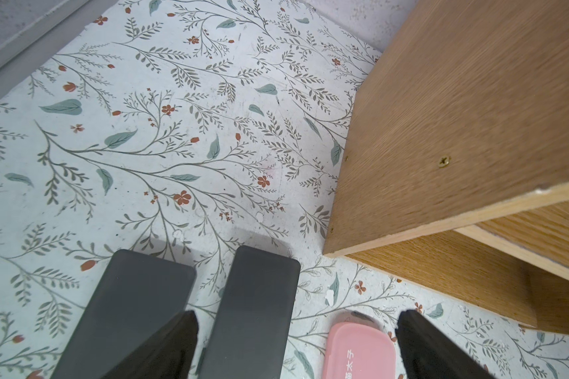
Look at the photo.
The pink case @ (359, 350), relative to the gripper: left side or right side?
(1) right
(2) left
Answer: 1
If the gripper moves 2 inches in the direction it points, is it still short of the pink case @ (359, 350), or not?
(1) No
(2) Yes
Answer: 2
